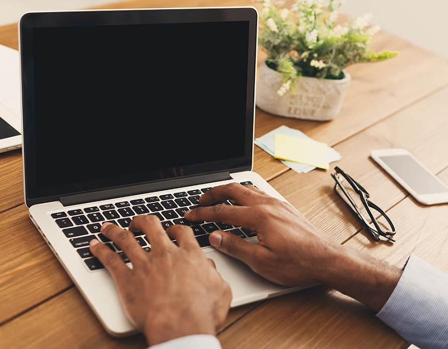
(1) Teleop here, how wide is the laptop located at (136,131) so I can set the jaws in centimetres? Digits only.
Solution: 26.3
(2) Which object is longer along its longest side, the yellow sticky note located at (301,151) or the keyboard key located at (87,252)?
Solution: yellow sticky note
(3) How big is the white ceramic planter along its longest side in centimetres? Digits only.
Solution: 13.5
